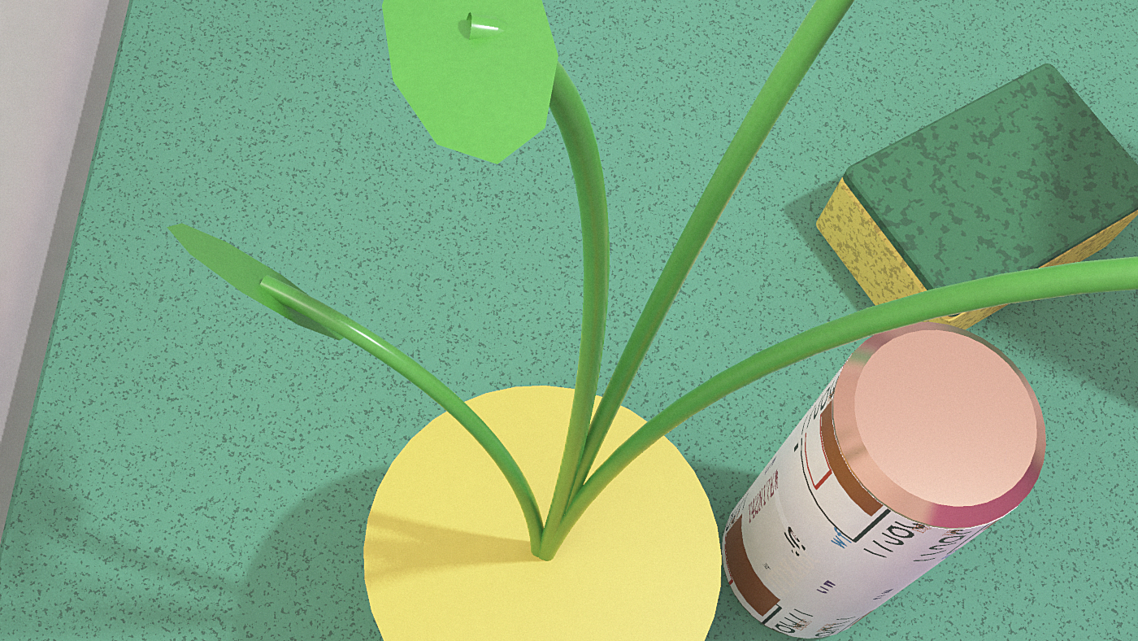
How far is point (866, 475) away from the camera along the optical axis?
32.9 centimetres

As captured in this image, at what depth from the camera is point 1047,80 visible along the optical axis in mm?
498

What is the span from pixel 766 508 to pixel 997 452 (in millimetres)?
82

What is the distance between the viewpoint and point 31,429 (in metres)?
0.445

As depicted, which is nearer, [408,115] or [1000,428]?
[1000,428]

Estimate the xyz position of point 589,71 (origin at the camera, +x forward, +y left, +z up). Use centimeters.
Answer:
(52.6, -0.8, 9.3)

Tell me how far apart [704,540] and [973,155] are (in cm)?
19.1

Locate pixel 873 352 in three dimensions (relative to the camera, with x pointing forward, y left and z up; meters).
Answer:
(0.340, -0.074, -0.008)

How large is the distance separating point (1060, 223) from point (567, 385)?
0.175m

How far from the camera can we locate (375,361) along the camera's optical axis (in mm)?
468

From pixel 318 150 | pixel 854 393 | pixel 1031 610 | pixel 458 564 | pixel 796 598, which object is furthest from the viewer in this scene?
pixel 318 150

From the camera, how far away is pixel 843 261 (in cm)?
50.2

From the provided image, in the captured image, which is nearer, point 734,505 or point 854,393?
point 854,393

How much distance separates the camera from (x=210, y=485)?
1.458 ft

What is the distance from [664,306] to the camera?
0.755 ft

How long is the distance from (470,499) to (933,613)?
0.176 metres

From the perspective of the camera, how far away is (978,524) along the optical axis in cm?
32.9
